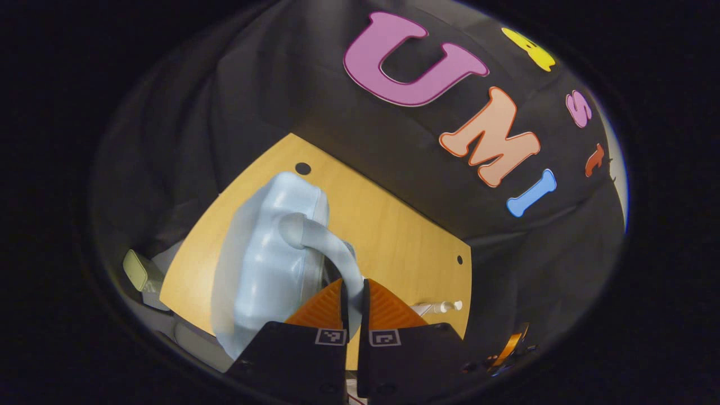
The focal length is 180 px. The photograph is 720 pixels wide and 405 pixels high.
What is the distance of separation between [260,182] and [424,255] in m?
0.644

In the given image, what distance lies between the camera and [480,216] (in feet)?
2.149

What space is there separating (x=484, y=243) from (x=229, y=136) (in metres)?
1.380

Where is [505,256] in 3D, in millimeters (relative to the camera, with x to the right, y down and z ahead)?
(778, 297, 684)

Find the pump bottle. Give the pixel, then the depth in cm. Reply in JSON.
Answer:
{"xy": [445, 307], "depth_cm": 39.3}

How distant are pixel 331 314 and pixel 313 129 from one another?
0.607 metres

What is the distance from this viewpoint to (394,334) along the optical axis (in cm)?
6.3

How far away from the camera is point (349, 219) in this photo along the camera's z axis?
556 millimetres

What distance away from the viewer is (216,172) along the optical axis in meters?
0.699

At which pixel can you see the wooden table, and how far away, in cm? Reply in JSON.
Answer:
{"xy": [394, 225], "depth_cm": 64.5}

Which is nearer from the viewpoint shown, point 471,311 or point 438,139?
point 438,139

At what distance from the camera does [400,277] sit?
53.9 centimetres

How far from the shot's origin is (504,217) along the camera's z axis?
61.3 cm

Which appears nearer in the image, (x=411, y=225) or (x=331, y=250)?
(x=331, y=250)

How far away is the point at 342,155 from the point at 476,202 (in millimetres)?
552

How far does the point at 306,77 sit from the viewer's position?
0.377 meters

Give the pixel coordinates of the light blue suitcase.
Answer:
(265, 265)

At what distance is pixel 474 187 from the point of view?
1.803 ft

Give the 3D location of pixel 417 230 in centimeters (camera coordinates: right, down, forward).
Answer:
(23.6, 11.0, 69.4)

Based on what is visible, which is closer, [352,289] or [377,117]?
[352,289]
